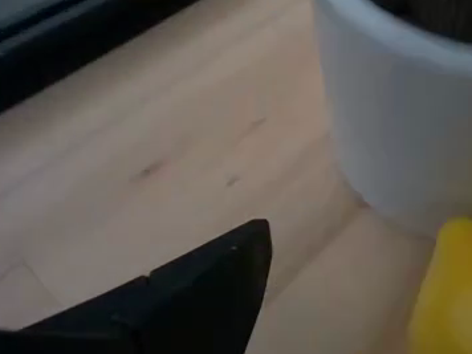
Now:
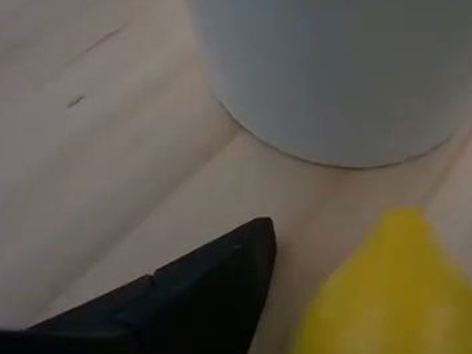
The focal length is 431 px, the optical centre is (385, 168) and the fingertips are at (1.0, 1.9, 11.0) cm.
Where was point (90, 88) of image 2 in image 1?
[242, 170]
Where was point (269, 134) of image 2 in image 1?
[387, 205]
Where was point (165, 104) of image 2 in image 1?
[301, 183]
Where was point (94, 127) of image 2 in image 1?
[244, 205]
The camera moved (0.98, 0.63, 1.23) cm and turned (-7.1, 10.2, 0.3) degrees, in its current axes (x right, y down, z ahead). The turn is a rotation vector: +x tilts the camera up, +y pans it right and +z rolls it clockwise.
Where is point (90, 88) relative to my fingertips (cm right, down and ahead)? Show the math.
Match in image 1: (242, 170)
Lens distortion: small
Corrected for the turn = (242, 170) rotated by (7.1, -10.2, -0.3) degrees = (149, 115)
Shift in x = 149 - 90 = 59 px
Pixels from centre = 149 - 385 = -236 px
Depth = (focal length * move right - pixels from centre * move ahead) / shift = (431 * 0.98 - (-236) * 1.23) / 59 = (422.38 - (-290.28)) / 59 = 712.66 / 59 = 12.1 cm
Right of the camera = (x - centre x) * depth / focal length = (90 - 385) * 12.1 / 431 = -8.3 cm
Down from the camera = (y - centre y) * depth / focal length = (88 - 168) * 12.1 / 431 = -2.2 cm
Offset = (right, down, depth) - fingertips = (-8.3, -2.2, 12.1) - (1.0, 1.9, 11.0) = (-9.3, -4.1, 1.1) cm
Would closing now pinch that exact spot? no
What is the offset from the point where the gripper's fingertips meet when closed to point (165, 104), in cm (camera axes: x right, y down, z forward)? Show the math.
Match in image 1: (301, 183)
Lens distortion: small
Corrected for the turn = (301, 183) rotated by (7.1, -10.2, -0.3) degrees = (217, 129)
Shift in x = 217 - 165 = 52 px
Pixels from centre = 217 - 385 = -168 px
Depth = (focal length * move right - pixels from centre * move ahead) / shift = (431 * 0.98 - (-168) * 1.23) / 52 = (422.38 - (-206.64)) / 52 = 629.02 / 52 = 12.1 cm
Right of the camera = (x - centre x) * depth / focal length = (165 - 385) * 12.1 / 431 = -6.2 cm
Down from the camera = (y - centre y) * depth / focal length = (104 - 168) * 12.1 / 431 = -1.8 cm
Offset = (right, down, depth) - fingertips = (-6.2, -1.8, 12.1) - (1.0, 1.9, 11.0) = (-7.2, -3.7, 1.1) cm
Would closing now pinch that exact spot? no
